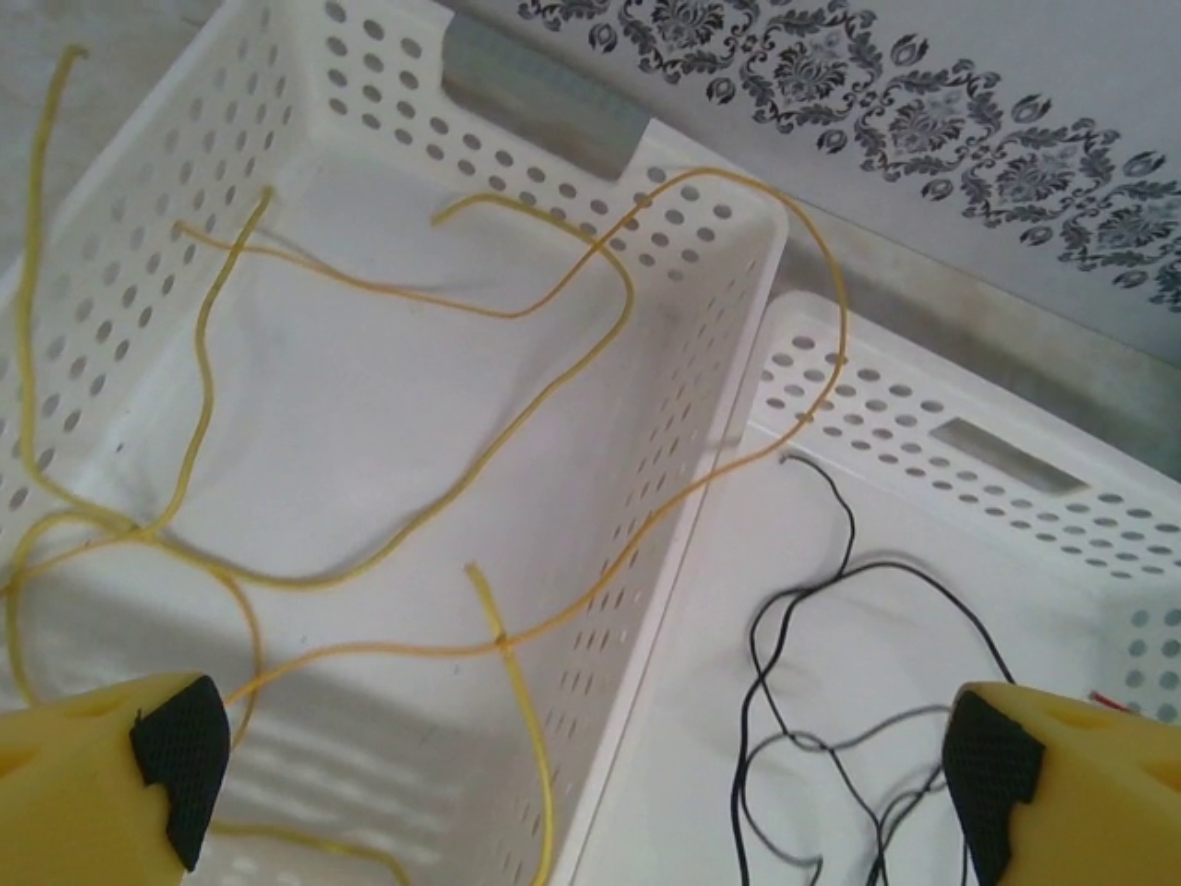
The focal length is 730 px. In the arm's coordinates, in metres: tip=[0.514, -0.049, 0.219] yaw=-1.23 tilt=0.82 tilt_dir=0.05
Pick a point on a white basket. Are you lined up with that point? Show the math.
White basket: pixel (358, 401)
Going straight down, the gripper lands at: (427, 696)
Error right in the image ~ -0.036 m
Error up in the image ~ 0.114 m
Image right, in the arm's axes = (cos(yaw), sin(yaw)) = (cos(-1.23), sin(-1.23)) = (0.334, -0.942)
Image up, in the arm's axes = (-sin(yaw), cos(yaw)) = (0.942, 0.334)
Move = error right * image right + error up * image up = -0.036 * (0.334, -0.942) + 0.114 * (0.942, 0.334) = (0.095, 0.072) m
New position = tip + move = (0.514, -0.049) + (0.095, 0.072) = (0.609, 0.023) m
Distance to move = sqrt(0.095**2 + 0.072**2) = 0.119 m
Lined up (within 0.02 m)? 0.119 >= 0.02, so no
